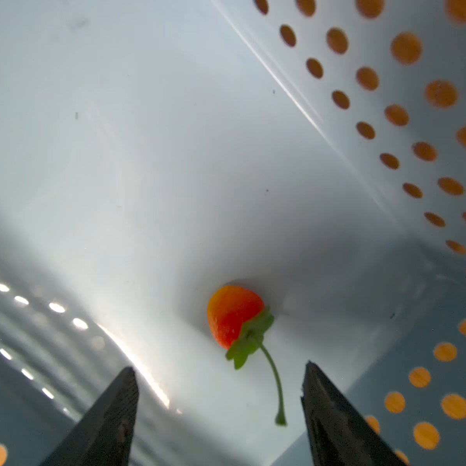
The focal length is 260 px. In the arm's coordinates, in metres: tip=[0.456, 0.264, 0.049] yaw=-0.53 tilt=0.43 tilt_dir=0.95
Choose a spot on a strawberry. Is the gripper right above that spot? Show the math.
Strawberry: at (238, 316)
Going straight down, the gripper lands at: (209, 340)
Error right in the image ≈ 0.013 m
Error up in the image ≈ 0.013 m
Image right, in the arm's axes = (cos(yaw), sin(yaw)) = (cos(-0.53), sin(-0.53)) = (0.863, -0.506)
Image up, in the arm's axes = (-sin(yaw), cos(yaw)) = (0.506, 0.863)
Move = error right × image right + error up × image up = 0.013 × (0.863, -0.506) + 0.013 × (0.506, 0.863) = (0.018, 0.005) m
New position = tip + move = (0.456, 0.264) + (0.018, 0.005) = (0.474, 0.269) m
Length of the move = √(0.018² + 0.005²) = 0.019 m
Lined up (within 0.02 m)? 0.019 < 0.02, so yes
